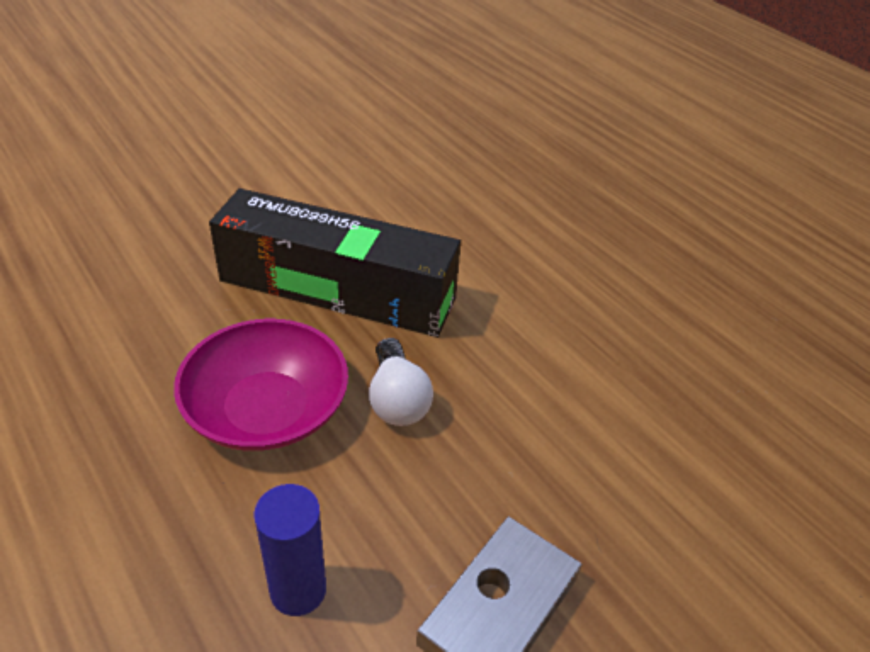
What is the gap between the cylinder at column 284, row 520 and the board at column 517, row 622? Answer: 4.2 centimeters
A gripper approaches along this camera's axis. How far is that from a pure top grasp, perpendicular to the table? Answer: 46 degrees
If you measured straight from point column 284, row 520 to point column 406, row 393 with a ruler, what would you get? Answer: 10.2 centimeters
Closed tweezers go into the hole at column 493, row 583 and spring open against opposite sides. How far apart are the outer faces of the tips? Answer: 1.3 centimeters
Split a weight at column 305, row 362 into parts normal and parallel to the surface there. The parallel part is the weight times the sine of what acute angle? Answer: 34 degrees
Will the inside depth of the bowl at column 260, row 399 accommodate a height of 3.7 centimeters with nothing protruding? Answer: no
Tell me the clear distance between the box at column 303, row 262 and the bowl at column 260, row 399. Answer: 3.3 centimeters
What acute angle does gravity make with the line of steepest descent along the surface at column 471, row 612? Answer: 90 degrees
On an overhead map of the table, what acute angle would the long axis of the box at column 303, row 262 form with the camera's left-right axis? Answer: 17 degrees
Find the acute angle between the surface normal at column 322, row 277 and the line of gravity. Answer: 90 degrees
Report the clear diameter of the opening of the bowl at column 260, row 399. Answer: 7.6 centimeters
